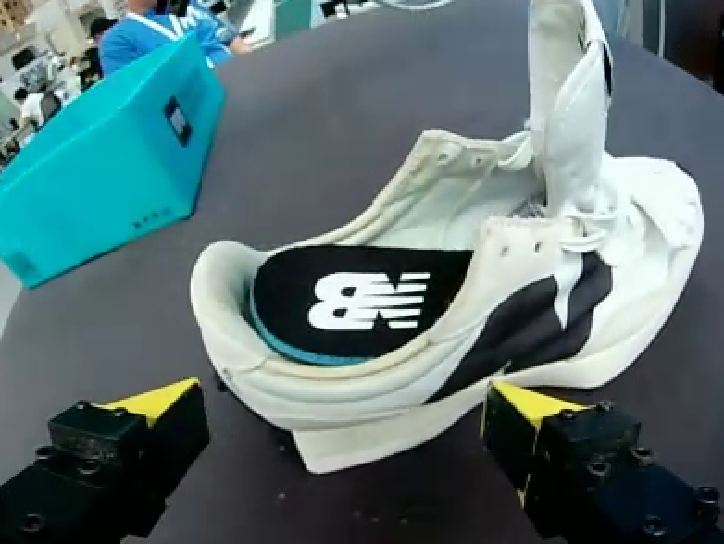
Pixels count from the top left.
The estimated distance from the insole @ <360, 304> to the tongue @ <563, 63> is 12.4 cm.
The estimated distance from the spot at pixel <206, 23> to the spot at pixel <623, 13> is 204.2 cm.
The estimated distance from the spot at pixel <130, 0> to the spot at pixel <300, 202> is 123.5 cm.
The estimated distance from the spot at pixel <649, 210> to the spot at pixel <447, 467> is 15.8 cm.
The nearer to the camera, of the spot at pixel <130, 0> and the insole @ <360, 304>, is the insole @ <360, 304>.
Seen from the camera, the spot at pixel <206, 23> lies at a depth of 113.0 cm.
